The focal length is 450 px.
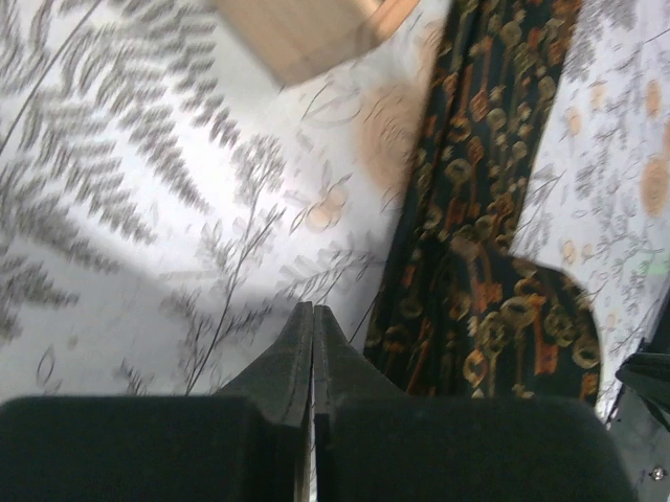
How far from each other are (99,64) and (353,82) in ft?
0.271

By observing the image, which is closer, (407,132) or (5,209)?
(5,209)

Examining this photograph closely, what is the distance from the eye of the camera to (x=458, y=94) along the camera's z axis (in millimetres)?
180

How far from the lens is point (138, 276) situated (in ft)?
0.409

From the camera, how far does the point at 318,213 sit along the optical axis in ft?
0.513

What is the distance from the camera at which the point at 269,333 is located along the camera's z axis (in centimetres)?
14.9

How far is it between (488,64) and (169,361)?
167mm

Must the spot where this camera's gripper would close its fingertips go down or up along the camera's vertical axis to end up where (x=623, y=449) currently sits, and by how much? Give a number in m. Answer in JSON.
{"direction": "down", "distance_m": 0.109}

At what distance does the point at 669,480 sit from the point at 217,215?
394 millimetres

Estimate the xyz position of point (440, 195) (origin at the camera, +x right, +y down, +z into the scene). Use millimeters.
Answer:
(41, -22, 176)

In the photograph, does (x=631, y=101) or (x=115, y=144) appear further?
(x=631, y=101)

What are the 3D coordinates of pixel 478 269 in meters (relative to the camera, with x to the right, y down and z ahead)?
(0.046, 0.006, 0.144)

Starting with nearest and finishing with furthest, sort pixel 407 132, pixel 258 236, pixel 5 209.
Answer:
1. pixel 5 209
2. pixel 258 236
3. pixel 407 132

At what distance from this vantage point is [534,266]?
0.495ft

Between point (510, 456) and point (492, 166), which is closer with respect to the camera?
point (510, 456)

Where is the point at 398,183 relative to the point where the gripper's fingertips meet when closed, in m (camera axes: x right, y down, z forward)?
(0.031, -0.047, 0.027)

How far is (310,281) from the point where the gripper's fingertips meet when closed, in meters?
0.012

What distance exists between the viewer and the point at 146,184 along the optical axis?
0.408 ft

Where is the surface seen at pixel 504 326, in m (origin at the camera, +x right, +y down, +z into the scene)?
(0.052, 0.023, 0.139)

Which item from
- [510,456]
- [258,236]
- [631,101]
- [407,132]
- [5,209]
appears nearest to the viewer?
[510,456]

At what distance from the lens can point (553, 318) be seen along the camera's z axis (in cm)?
14.3

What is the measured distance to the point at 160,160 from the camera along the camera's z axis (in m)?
0.126

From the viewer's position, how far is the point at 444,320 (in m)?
0.147

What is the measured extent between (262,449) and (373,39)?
9.7cm

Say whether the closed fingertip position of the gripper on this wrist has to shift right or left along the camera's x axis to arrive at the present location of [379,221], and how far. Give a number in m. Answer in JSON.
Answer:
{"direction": "right", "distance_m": 0.023}
